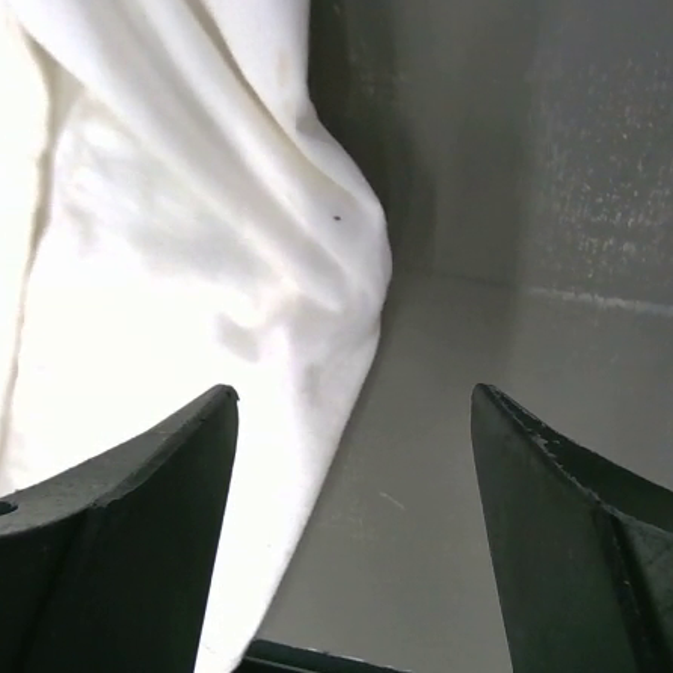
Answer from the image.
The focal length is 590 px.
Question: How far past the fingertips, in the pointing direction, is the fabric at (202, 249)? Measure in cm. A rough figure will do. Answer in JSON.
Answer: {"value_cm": 6}

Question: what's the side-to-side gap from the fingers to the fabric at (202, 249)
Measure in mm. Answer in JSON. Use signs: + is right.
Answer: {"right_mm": -48}

